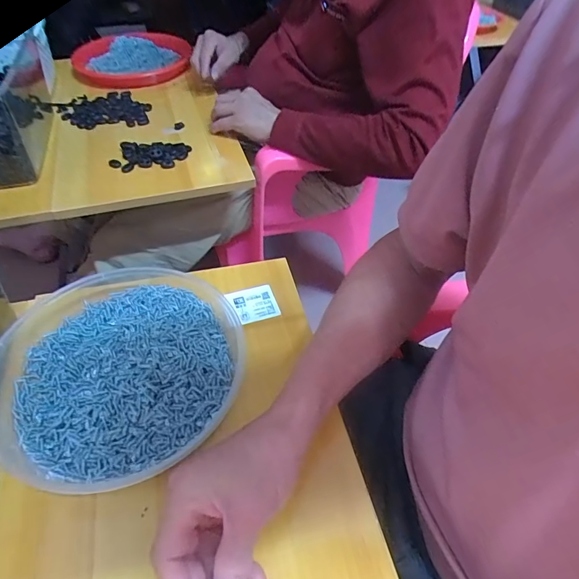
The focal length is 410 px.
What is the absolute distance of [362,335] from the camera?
0.367 metres

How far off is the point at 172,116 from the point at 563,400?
779 mm

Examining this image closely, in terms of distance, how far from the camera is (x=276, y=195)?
30.03 inches

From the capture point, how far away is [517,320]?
0.232m

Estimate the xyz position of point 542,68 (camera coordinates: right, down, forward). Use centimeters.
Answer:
(13.6, -11.9, 21.9)

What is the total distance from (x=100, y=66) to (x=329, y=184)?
1.824 feet

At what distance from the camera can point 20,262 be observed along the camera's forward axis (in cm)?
116.4

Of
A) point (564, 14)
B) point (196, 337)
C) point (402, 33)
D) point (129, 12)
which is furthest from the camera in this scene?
point (129, 12)

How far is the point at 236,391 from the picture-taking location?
36.7cm

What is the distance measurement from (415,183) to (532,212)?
5.72 inches

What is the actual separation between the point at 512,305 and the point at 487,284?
0.022 m

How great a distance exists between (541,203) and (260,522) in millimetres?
249

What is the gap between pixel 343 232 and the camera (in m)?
0.975

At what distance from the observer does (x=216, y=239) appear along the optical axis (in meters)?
0.796

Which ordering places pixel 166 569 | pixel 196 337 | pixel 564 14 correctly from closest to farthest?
pixel 564 14
pixel 166 569
pixel 196 337

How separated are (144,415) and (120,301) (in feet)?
0.482

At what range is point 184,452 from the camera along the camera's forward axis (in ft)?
1.061

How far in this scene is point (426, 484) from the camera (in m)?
0.345

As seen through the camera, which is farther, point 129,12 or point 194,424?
point 129,12

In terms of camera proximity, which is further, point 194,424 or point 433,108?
point 433,108

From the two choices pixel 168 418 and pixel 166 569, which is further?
pixel 168 418

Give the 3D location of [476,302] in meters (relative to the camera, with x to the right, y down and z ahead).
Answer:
(0.122, 0.008, 0.267)

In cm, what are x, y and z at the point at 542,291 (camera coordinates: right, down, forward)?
(13.3, 0.1, 21.5)
